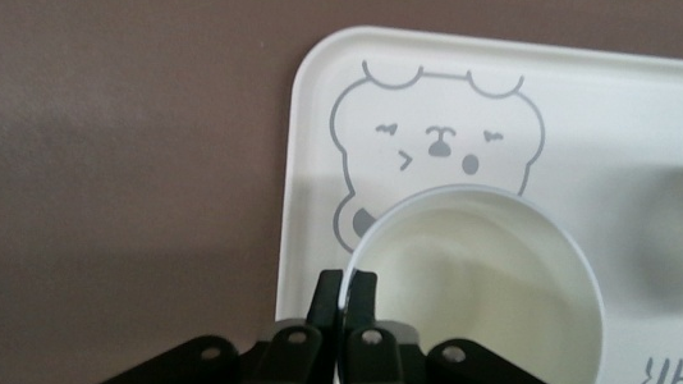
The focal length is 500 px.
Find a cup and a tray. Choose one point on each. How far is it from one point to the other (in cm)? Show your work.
Cup: pixel (468, 260), depth ≈ 19.8 cm
Tray: pixel (619, 144), depth ≈ 24.6 cm
Difference across the image ≈ 9.6 cm
Depth difference = 24.6 - 19.8 = 4.8 cm
Straight-line distance = sqrt(difference across the image^2 + depth difference^2) = sqrt(9.6^2 + 4.8^2) = 10.7 cm
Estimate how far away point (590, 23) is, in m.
0.248
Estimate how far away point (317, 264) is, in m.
0.224
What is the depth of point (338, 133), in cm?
22.7
